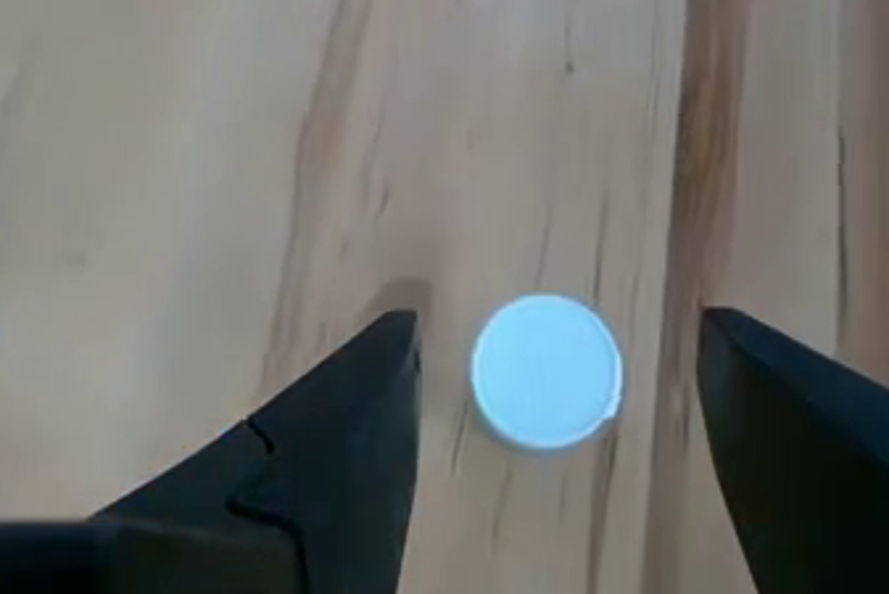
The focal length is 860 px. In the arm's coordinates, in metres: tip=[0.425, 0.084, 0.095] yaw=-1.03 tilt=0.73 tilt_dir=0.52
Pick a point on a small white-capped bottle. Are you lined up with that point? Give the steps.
Small white-capped bottle: at (547, 370)
Where the gripper would land, going straight down: (547, 391)
Error right in the picture ≈ 0.001 m
Error up in the picture ≈ 0.003 m
Picture right, in the arm's axes = (cos(yaw), sin(yaw)) = (cos(-1.03), sin(-1.03)) = (0.515, -0.857)
Picture up, in the arm's axes = (-sin(yaw), cos(yaw)) = (0.857, 0.515)
Move = error right × picture right + error up × picture up = 0.001 × (0.515, -0.857) + 0.003 × (0.857, 0.515) = (0.003, 0.001) m
New position = tip + move = (0.425, 0.084) + (0.003, 0.001) = (0.428, 0.085) m
Distance to move = √(0.003² + 0.001²) = 0.003 m
Lined up (within 0.02 m)? 0.003 < 0.02, so yes
